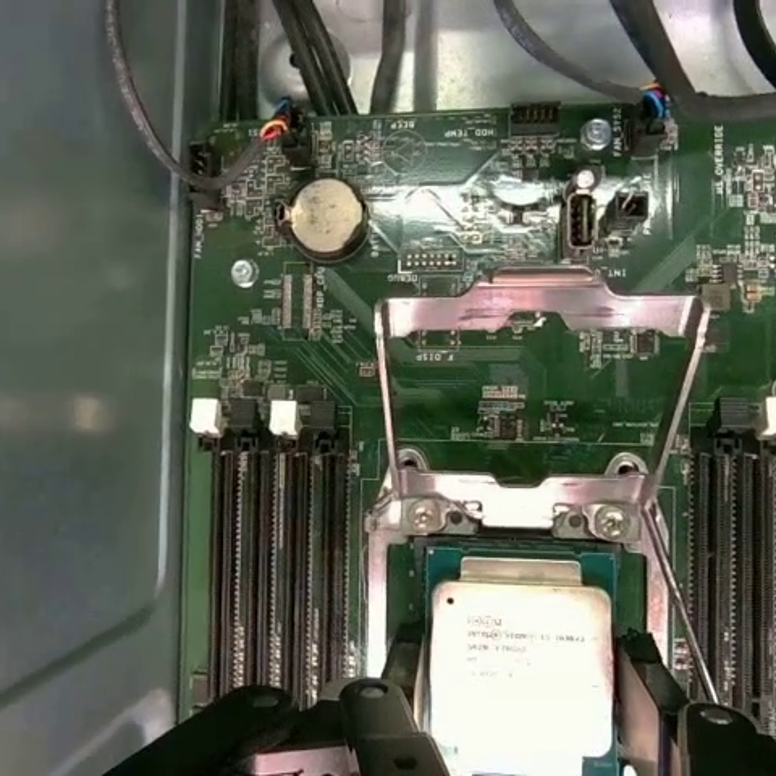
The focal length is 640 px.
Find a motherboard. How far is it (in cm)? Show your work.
Location: (763, 225)
Endpoints: (541, 105), (541, 660)
Size in the image = 660 − 105 = 555 px
Actual size ≈ 13.6 cm
Depth = focal length × actual size ÷ size in the image = 640 × 13.6 ÷ 555 = 15.7 cm
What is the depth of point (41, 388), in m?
0.12
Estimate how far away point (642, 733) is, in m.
0.12
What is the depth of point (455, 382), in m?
0.17
